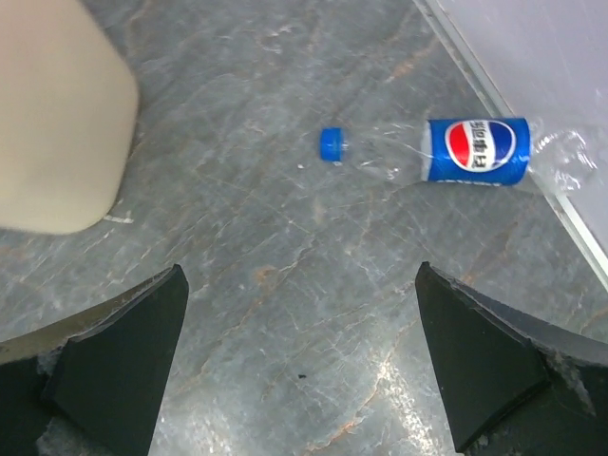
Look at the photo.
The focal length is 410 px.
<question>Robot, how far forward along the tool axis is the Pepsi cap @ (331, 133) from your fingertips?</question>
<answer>about 21.2cm</answer>
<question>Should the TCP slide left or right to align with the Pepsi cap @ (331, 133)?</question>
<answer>right</answer>
